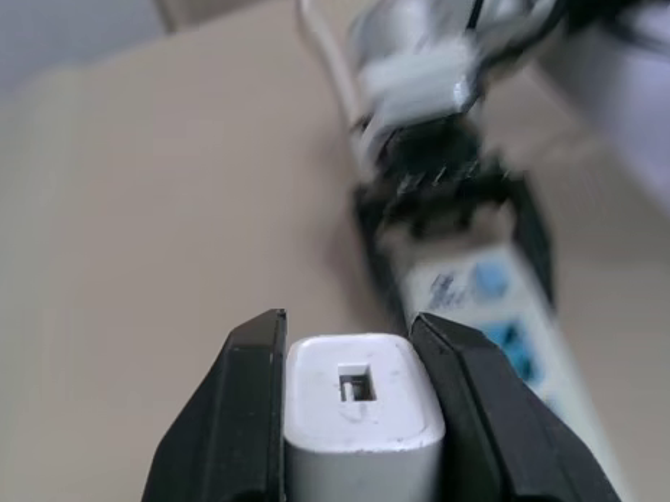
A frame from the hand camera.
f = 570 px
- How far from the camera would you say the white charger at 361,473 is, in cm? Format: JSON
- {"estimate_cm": 6.9}
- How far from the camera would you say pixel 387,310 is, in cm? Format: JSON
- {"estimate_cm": 28.8}
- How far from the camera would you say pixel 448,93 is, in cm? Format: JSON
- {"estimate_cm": 26.4}
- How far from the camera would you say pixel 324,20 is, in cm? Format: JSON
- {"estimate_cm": 58.6}
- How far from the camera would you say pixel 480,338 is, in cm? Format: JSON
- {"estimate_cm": 8.5}
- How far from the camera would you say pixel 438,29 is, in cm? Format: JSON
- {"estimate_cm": 31.9}
